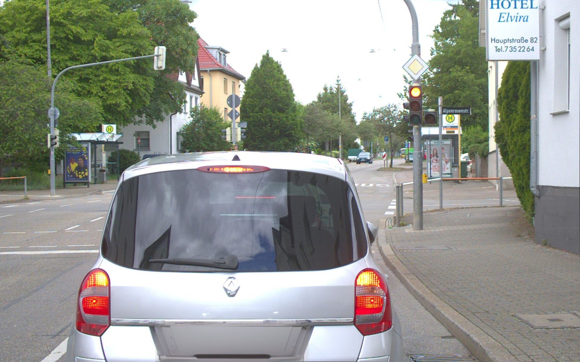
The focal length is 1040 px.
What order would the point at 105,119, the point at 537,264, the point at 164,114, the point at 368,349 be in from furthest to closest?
the point at 164,114 > the point at 105,119 > the point at 537,264 > the point at 368,349

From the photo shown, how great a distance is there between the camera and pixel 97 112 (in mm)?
52929

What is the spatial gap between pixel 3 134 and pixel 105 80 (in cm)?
1349

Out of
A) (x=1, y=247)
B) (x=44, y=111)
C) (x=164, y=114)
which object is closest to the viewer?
(x=1, y=247)

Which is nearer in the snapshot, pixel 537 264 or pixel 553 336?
pixel 553 336

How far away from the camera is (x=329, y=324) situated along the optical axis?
4770mm

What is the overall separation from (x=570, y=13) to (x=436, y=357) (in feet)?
28.2

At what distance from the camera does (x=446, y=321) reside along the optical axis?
9.70 metres

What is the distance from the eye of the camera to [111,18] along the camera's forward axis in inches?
2503

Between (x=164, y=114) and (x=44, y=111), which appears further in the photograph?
(x=164, y=114)

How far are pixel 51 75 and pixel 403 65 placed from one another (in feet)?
115

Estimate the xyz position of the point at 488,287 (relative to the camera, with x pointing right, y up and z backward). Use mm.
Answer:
(2275, -1247, -11759)

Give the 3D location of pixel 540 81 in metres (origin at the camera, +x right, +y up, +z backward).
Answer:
(4.12, 1.55, -16.85)

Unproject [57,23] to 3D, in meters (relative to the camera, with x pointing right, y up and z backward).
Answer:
(-13.34, 8.88, -59.98)

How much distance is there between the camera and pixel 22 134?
48.9 metres

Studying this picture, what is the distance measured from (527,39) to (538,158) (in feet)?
6.65

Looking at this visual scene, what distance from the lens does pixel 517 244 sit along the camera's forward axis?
17161 mm

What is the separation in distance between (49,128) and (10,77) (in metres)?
5.00

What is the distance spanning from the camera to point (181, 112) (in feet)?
260

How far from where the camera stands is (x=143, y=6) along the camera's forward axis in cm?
7314

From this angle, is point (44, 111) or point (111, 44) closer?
point (44, 111)

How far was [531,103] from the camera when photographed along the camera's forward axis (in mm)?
17209

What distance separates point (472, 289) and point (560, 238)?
4564mm
